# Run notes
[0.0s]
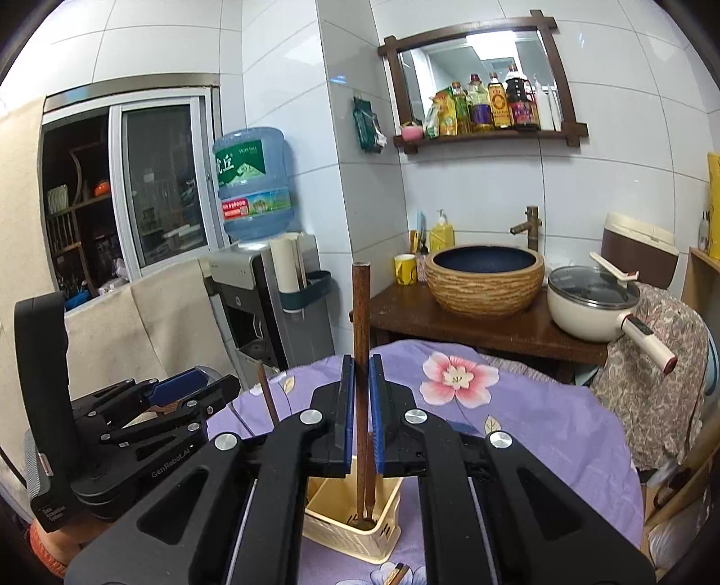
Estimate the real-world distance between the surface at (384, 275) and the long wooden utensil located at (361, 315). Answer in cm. about 96.7 cm
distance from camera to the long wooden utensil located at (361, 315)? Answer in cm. about 11.7 cm
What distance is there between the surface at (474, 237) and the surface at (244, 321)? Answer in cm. about 97.6 cm
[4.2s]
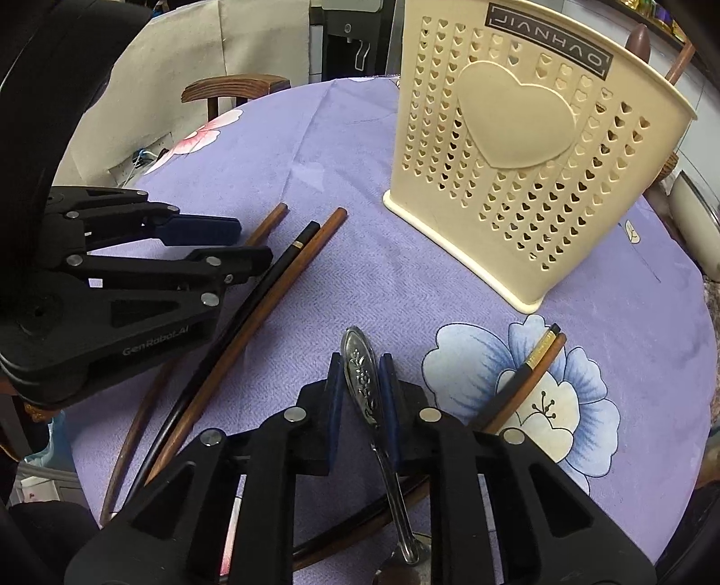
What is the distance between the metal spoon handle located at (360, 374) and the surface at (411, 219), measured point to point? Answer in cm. about 11.0 cm
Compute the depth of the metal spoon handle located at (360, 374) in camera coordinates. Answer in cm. about 12.0 cm
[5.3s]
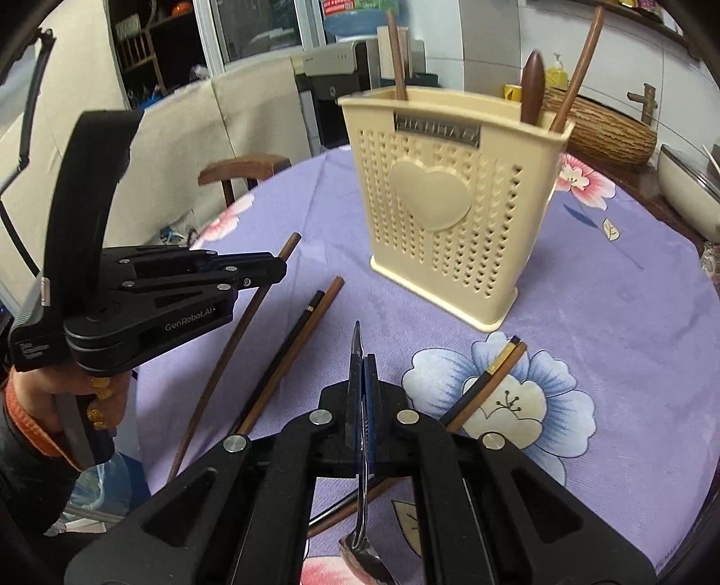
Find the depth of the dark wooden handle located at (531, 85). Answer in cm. about 10.7 cm
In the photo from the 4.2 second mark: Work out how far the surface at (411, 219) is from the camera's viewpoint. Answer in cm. about 18.1 cm
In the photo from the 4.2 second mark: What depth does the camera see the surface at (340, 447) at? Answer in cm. about 10.8 cm
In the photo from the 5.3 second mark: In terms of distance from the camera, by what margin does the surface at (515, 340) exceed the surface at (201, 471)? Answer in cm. about 13.4 cm
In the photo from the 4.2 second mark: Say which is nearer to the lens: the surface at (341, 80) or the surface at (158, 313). the surface at (158, 313)
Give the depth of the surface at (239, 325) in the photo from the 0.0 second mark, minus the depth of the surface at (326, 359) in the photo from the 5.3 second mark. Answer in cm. 83.5 cm
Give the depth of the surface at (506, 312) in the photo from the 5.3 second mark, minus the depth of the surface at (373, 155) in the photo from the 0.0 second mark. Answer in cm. -74.7 cm
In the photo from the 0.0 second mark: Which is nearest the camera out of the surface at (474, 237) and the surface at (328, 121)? the surface at (328, 121)
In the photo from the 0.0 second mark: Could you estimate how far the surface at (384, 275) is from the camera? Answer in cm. about 107.6 cm
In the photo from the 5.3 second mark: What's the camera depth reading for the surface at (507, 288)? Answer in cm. about 16.5 cm
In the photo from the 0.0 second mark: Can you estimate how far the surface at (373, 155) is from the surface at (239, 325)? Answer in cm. about 84.4 cm
